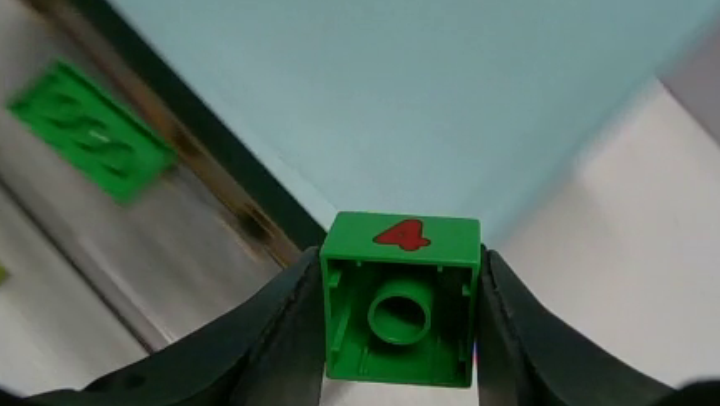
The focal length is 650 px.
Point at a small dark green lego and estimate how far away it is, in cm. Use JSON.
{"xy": [399, 273], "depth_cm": 14.0}
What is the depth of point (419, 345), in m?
0.141
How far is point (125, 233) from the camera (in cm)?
42.2
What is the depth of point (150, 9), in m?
0.226
